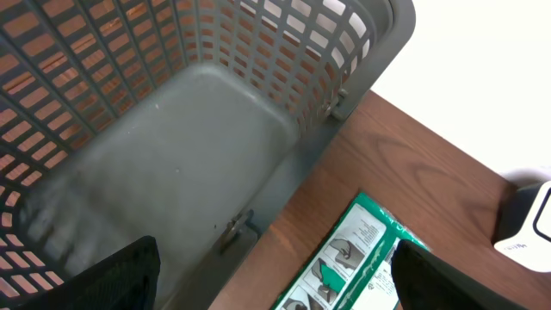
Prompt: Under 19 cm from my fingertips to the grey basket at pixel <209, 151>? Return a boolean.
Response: false

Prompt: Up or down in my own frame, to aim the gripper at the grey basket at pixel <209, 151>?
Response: down

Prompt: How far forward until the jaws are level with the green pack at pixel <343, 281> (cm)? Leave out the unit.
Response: 20

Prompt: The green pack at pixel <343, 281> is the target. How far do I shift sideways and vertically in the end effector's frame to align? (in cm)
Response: right by 9, down by 26

